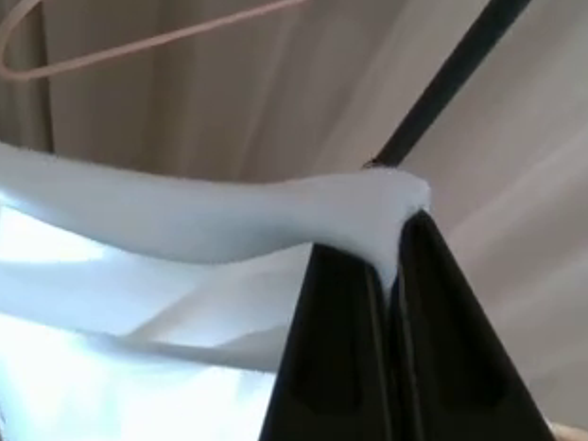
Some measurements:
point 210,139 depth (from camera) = 92.3 cm
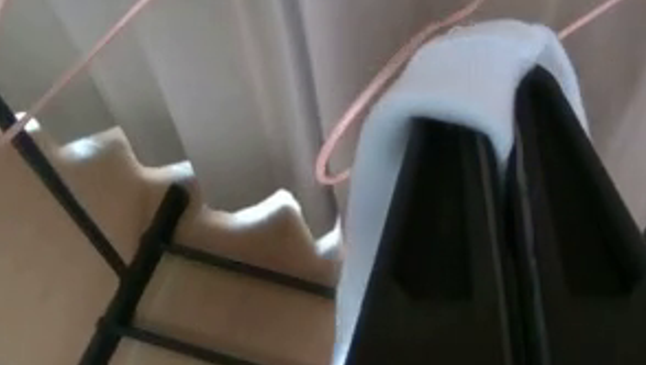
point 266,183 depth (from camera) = 137.8 cm
